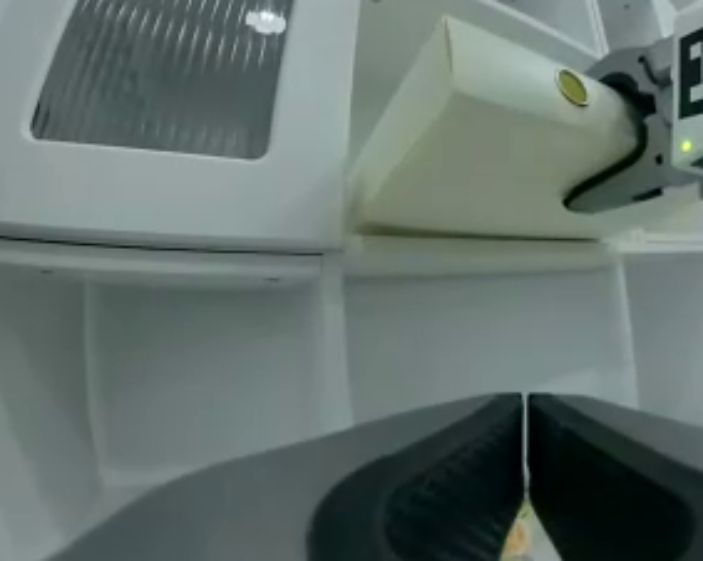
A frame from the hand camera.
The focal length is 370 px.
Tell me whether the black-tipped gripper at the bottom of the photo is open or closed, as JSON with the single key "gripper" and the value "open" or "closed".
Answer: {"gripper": "closed"}
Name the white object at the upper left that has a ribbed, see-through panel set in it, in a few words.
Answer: a white cabinet door
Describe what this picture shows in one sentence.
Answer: A gripper with dark fingers is in front of a white shelving unit with open compartments, a white door with a ribbed translucent panel, and another robotic device at the upper right.
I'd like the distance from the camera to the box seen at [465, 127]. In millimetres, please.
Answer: 183 mm
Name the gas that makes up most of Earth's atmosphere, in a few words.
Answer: nitrogen
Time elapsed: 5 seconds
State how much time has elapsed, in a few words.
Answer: 5 seconds
